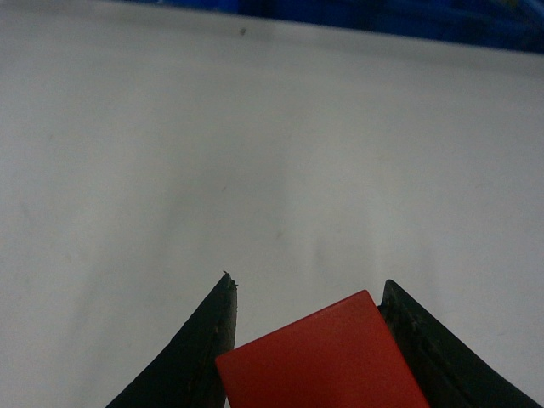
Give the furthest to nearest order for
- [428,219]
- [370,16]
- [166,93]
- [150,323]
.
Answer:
[370,16] → [166,93] → [428,219] → [150,323]

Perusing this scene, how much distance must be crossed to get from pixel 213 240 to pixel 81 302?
67 mm

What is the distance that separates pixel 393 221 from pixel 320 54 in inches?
6.26

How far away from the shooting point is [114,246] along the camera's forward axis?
0.174 meters

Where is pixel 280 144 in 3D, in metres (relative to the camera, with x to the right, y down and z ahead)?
(0.001, -0.043, 0.221)

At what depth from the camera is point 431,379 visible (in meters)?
0.071

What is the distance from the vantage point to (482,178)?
21.8 centimetres

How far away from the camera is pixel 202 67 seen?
0.258 metres

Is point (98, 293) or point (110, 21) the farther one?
point (110, 21)

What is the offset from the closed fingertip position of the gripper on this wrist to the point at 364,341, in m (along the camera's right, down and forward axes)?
(0.008, 0.004, -0.031)

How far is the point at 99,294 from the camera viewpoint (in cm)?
16.0

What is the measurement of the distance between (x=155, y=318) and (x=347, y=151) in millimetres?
149

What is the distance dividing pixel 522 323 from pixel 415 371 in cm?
13.1

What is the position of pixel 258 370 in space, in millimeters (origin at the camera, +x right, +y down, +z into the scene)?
(-4, 32, 69)

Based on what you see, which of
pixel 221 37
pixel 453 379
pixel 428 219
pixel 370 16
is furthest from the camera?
pixel 370 16

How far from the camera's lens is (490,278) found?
0.181m

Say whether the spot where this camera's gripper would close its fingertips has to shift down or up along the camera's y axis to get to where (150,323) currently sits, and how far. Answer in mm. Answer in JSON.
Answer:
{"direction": "down", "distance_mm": 28}

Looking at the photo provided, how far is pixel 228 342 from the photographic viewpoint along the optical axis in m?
0.083

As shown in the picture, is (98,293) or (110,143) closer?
(98,293)

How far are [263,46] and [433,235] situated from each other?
197 mm

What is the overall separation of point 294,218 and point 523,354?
0.419 ft

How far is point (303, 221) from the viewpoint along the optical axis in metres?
0.191

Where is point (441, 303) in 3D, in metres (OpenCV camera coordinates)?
(0.082, 0.046, 0.172)

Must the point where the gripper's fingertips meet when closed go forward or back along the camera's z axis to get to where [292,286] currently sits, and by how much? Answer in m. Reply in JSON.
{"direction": "forward", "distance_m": 0.069}

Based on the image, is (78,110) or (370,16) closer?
(78,110)

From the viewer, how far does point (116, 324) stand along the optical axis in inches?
6.05

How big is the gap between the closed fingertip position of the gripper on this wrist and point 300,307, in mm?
68
